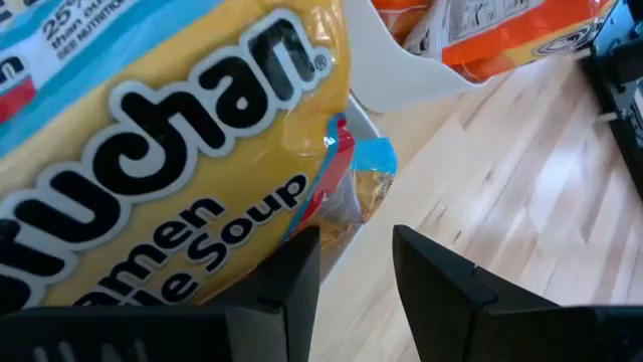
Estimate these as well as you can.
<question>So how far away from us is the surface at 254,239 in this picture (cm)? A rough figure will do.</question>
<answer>I'd say 8 cm.</answer>
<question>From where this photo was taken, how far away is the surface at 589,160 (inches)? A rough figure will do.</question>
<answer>18 in.</answer>
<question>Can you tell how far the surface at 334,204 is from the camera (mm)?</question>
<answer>99 mm or so.</answer>
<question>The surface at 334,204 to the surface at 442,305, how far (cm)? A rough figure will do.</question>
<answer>Around 4 cm, point to point.</answer>
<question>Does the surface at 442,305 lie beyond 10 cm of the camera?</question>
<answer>no</answer>
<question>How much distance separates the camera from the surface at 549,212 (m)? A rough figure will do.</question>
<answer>The surface at 549,212 sits about 0.37 m away.</answer>
